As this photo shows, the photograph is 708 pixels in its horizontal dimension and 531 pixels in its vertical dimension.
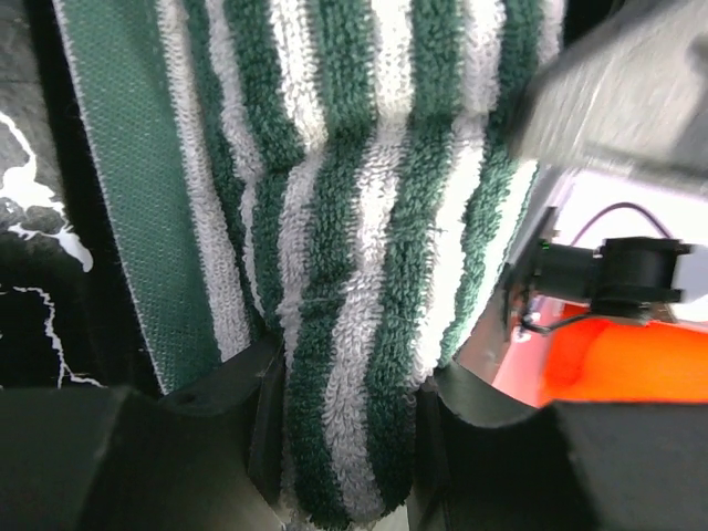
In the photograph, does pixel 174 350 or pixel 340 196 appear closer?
pixel 340 196

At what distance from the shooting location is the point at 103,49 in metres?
0.089

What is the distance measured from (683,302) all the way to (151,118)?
461mm

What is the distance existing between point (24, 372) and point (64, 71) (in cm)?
6.6

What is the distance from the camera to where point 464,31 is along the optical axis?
80 millimetres

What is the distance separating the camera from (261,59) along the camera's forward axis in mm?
84

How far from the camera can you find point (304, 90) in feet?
0.281

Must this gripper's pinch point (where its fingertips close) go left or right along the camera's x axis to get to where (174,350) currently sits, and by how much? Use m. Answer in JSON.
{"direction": "left", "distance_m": 0.045}

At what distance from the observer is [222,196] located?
0.104 metres

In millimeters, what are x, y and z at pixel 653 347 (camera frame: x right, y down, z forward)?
(510, 134, 731)

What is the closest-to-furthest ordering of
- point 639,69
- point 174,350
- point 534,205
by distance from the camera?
1. point 639,69
2. point 174,350
3. point 534,205

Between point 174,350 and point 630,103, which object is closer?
point 630,103

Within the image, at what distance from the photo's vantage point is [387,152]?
8.6 cm

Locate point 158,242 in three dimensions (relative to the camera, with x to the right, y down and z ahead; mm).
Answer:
(-48, -7, 104)

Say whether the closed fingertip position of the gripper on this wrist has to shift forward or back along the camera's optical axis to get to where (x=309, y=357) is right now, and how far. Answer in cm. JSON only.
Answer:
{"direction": "back", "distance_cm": 5.9}

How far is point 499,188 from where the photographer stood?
89mm

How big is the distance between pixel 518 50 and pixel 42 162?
0.327 ft

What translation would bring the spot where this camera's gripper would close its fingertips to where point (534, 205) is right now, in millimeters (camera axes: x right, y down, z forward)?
(213, -95, 357)

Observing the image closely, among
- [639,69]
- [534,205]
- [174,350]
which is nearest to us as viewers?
[639,69]

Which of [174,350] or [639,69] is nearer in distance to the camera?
[639,69]

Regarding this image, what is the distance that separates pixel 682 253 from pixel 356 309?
44.1 cm

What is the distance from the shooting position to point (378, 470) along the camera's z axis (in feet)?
0.289

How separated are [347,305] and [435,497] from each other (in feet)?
0.124

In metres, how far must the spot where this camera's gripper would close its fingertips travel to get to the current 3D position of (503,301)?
0.329

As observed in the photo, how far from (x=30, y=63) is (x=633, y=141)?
0.120m

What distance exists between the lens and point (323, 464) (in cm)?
8.9

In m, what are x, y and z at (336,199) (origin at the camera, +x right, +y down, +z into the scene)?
(-0.004, -0.014, 0.086)
